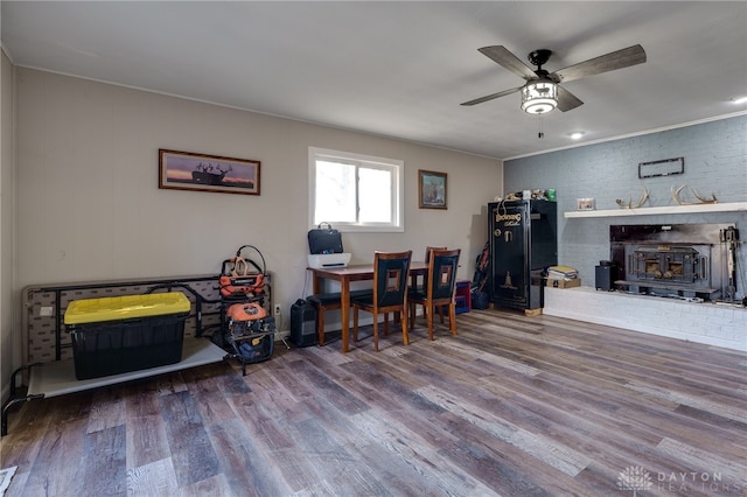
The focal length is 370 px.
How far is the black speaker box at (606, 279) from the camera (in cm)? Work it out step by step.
Endpoints: (605, 264), (605, 291)
Actual size ≈ 35.2 cm
Size in pixels = 291 - 264 = 27 px
Depth = focal length × actual size / size in pixels = 370 × 35.2 / 27 = 482.4 cm
